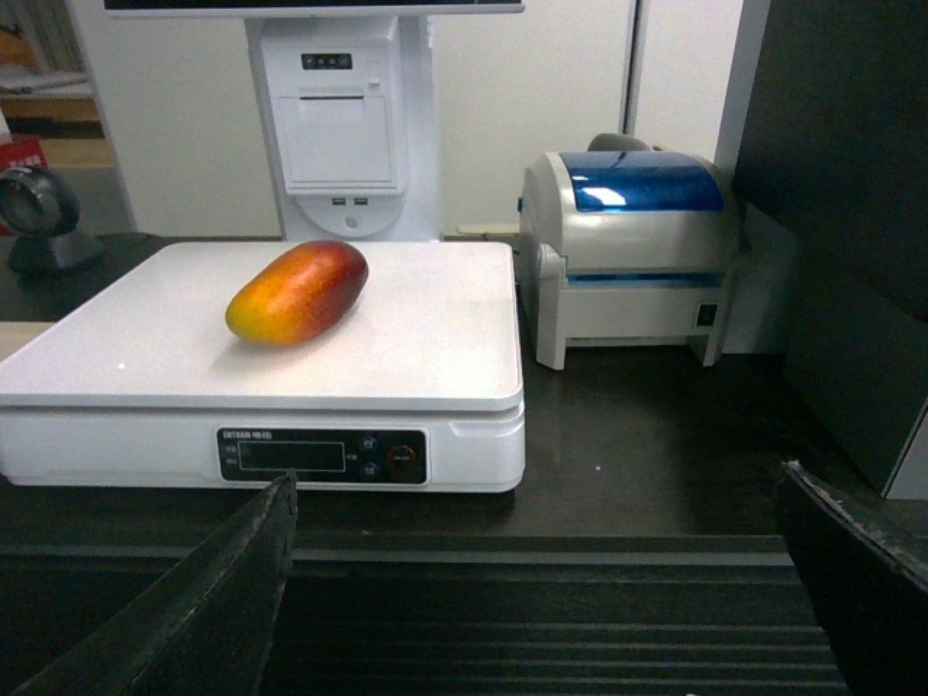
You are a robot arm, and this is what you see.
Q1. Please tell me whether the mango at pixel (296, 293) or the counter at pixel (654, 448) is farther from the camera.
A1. The counter

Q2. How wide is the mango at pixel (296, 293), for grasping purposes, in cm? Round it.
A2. Roughly 6 centimeters

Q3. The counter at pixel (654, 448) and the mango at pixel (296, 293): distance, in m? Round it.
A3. Roughly 0.29 meters

